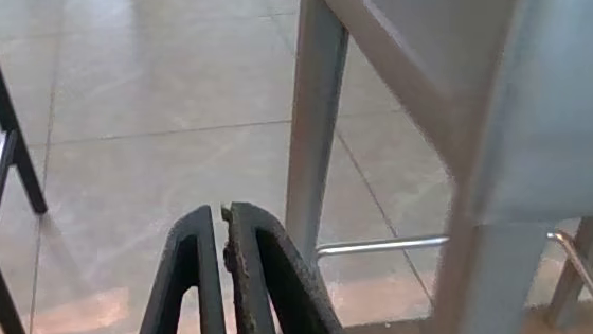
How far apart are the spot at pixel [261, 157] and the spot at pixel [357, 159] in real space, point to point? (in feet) 0.6
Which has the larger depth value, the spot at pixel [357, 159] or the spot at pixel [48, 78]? spot at pixel [48, 78]
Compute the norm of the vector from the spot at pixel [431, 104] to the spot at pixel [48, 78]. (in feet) 4.8
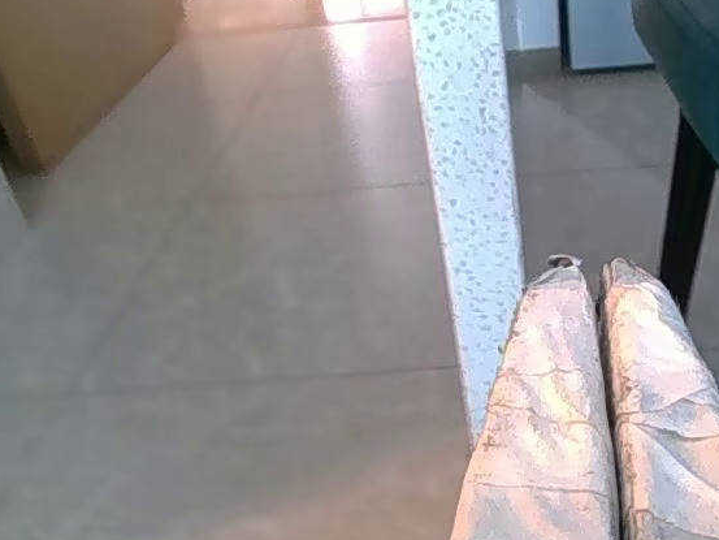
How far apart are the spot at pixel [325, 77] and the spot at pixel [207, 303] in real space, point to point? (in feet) 3.6
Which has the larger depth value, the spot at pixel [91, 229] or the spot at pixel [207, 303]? spot at pixel [91, 229]
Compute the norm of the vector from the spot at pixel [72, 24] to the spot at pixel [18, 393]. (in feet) 4.0
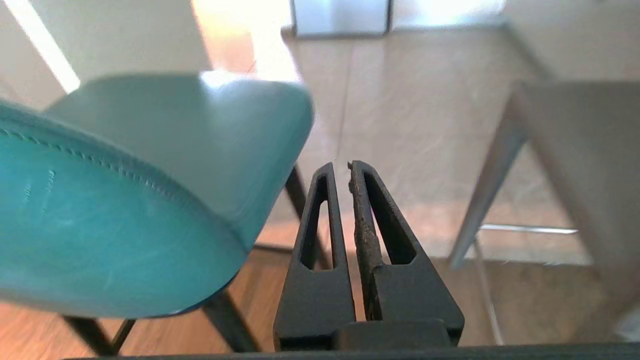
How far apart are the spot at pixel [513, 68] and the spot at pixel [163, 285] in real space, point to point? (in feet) 6.6
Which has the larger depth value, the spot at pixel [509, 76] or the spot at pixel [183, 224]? spot at pixel [509, 76]
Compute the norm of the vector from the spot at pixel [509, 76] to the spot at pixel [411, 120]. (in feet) 2.2
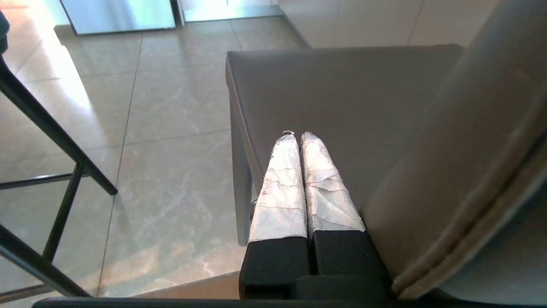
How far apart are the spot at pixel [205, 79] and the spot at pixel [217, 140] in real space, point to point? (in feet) 1.5
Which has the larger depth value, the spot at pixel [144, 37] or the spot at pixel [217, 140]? spot at pixel [144, 37]
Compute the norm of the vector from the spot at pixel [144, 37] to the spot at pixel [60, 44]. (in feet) 1.6
